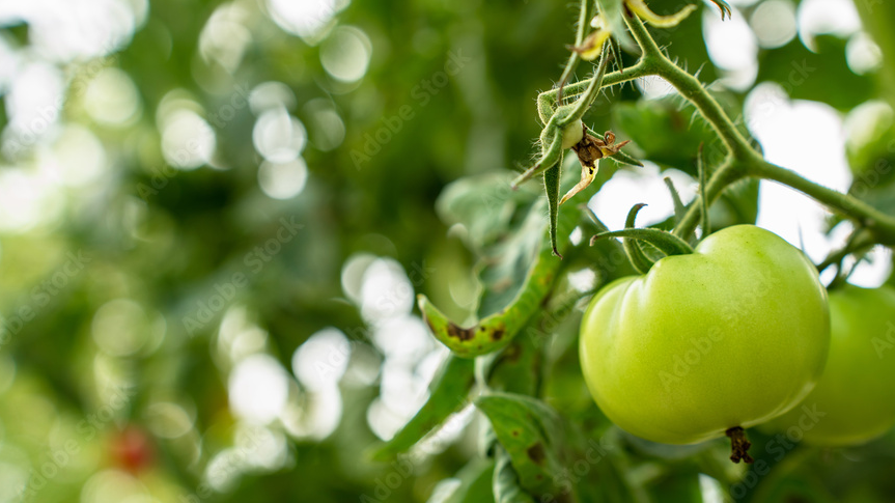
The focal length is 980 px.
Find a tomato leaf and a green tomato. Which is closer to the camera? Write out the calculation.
Tomato leaf: pixel (506, 286), depth ~ 31.9 cm
Green tomato: pixel (706, 338), depth ~ 25.5 cm
Compare the depths: 25.5 < 31.9
Closer to the camera: green tomato
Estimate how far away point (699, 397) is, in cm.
25.9
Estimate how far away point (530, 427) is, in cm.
29.2
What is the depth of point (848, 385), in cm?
30.8
